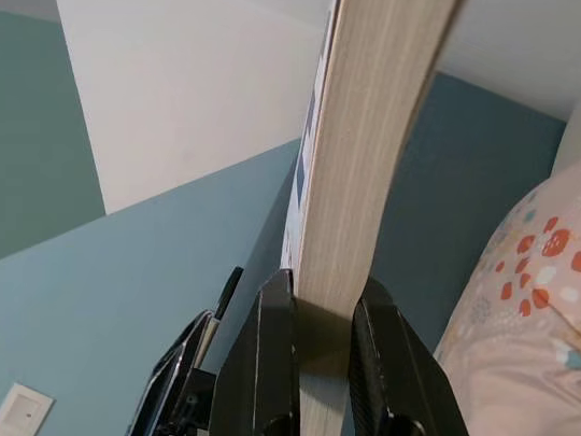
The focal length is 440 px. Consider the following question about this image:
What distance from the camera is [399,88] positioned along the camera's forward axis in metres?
0.068

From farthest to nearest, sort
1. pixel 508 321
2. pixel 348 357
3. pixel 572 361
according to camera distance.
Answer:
pixel 508 321
pixel 572 361
pixel 348 357

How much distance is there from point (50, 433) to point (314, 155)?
94.4 centimetres

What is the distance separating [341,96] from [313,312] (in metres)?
0.041

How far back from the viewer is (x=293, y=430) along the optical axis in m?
0.064

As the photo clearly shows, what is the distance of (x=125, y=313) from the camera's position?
865 mm

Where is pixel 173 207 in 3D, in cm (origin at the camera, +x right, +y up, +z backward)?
(-24.7, 2.1, -93.5)

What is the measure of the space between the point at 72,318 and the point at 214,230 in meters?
0.326

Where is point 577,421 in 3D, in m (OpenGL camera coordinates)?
(0.309, -0.219, -0.479)

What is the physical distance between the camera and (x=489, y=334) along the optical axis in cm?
63.7

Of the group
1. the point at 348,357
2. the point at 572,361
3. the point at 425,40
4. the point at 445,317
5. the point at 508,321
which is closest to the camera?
the point at 425,40

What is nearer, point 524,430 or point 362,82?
point 362,82

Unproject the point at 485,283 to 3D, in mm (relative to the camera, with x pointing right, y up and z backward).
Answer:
(316, -107, -718)

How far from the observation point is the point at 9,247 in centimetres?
88.6

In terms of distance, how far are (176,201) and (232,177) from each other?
131mm

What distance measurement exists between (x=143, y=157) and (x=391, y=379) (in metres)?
0.966

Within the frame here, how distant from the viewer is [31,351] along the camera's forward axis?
83.6 centimetres

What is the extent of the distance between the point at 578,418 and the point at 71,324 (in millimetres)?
829

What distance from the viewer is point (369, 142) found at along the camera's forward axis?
0.071m

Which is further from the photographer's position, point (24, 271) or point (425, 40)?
point (24, 271)

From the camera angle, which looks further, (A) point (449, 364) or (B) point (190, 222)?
(B) point (190, 222)

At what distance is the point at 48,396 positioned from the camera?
32.11 inches

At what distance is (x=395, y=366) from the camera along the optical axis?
2.82 inches
